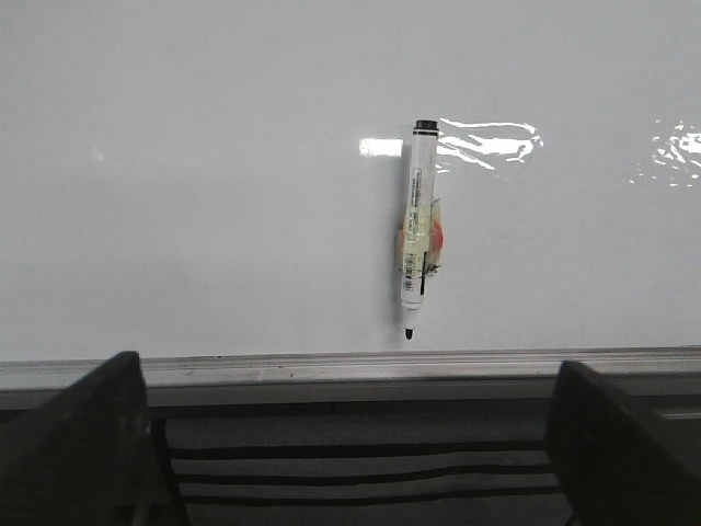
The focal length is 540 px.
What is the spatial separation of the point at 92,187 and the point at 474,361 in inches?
10.71

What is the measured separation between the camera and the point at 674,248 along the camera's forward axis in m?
0.361

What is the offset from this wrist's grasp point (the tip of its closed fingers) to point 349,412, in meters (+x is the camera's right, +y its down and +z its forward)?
(-0.001, 0.107, 0.325)

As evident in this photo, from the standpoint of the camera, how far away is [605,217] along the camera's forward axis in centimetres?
35.6

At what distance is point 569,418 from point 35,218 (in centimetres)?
33.7

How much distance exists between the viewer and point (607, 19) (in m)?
0.338

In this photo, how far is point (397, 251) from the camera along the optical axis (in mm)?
343

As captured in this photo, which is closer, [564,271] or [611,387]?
[611,387]

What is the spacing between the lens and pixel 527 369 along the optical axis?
1.205 ft

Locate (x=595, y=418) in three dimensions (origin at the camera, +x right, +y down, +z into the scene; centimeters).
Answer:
(4.4, 3.2, 9.9)

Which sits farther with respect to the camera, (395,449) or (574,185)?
(395,449)

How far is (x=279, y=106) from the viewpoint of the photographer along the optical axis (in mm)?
336

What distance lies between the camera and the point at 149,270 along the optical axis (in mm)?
346

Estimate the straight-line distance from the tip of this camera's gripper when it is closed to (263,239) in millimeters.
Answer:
240

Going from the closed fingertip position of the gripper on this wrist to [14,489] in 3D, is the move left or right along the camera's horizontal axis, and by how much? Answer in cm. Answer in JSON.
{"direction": "left", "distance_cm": 4.4}

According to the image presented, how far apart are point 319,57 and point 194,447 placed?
33.1 cm

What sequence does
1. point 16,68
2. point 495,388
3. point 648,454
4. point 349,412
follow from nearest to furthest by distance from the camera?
point 648,454, point 16,68, point 495,388, point 349,412

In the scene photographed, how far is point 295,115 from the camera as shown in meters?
0.337

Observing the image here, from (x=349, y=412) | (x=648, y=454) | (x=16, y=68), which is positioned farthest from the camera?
(x=349, y=412)

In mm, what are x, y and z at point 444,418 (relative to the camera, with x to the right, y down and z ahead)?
(77, 147, 452)

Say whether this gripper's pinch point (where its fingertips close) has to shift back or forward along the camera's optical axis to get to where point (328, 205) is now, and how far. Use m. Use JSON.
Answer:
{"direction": "forward", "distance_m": 0.229}

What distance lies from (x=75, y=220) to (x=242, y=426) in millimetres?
212

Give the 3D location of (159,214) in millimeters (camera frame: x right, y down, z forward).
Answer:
(-121, -17, 342)

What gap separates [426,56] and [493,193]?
0.315 ft

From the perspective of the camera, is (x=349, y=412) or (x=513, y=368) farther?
(x=349, y=412)

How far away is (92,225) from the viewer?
1.120 feet

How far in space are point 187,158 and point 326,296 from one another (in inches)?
4.89
